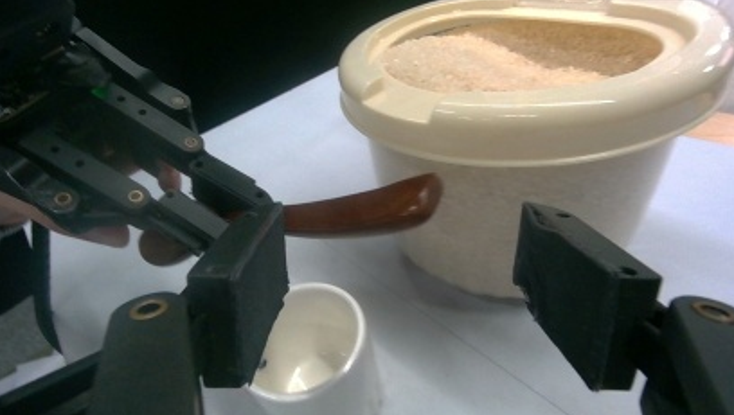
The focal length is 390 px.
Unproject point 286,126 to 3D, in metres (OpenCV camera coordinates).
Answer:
(-0.104, -0.105, 0.510)

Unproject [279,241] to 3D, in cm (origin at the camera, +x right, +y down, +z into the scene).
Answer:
(-2.2, 0.9, 9.7)

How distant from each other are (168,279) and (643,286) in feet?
1.131

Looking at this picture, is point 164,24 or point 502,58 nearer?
point 502,58

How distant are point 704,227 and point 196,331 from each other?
342mm

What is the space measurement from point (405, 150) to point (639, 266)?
11.9 centimetres

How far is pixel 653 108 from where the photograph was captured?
0.151 meters

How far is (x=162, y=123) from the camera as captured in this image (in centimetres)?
16.2

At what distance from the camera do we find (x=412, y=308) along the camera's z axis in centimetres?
27.0

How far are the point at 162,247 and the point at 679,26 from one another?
0.908 feet

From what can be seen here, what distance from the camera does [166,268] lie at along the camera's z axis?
342 mm

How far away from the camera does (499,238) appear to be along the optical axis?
0.668 feet

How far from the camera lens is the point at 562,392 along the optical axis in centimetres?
21.1

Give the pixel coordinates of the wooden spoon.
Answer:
(364,209)

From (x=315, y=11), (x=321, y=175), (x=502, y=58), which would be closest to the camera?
(x=502, y=58)

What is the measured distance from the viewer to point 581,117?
0.148 meters

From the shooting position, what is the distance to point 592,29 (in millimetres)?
229

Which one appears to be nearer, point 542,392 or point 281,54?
point 542,392
